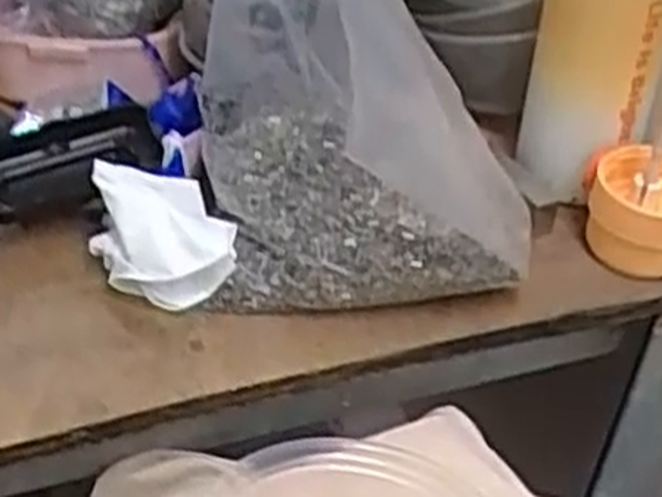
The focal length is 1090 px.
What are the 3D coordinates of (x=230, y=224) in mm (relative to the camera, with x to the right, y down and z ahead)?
(-55, -13, 596)

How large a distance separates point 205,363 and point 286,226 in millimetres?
87

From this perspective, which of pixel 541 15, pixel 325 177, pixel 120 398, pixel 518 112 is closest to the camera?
pixel 120 398

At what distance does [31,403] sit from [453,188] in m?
0.252

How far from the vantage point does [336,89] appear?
22.68 inches

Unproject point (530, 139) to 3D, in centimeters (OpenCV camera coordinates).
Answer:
(13.1, -7.2, 72.9)

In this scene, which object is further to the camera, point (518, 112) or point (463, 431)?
point (518, 112)

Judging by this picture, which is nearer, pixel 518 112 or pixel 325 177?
pixel 325 177

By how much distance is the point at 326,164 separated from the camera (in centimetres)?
58.9

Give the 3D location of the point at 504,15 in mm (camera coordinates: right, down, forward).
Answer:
(104, -140, 666)

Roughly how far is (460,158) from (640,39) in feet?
0.390

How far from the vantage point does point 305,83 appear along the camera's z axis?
0.595 meters

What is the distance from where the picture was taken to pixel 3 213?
626mm

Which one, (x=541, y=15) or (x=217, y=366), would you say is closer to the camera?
(x=217, y=366)

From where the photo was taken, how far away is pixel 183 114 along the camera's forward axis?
0.681 m

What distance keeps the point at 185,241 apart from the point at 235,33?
135 millimetres

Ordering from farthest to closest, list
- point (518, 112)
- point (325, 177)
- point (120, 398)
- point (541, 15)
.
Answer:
point (518, 112) → point (541, 15) → point (325, 177) → point (120, 398)

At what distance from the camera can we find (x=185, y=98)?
68.8cm

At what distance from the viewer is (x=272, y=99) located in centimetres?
62.1

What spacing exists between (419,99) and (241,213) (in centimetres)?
11.5

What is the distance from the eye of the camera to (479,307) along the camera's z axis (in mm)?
594

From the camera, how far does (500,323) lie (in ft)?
1.960

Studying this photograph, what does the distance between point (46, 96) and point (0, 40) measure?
5.2cm
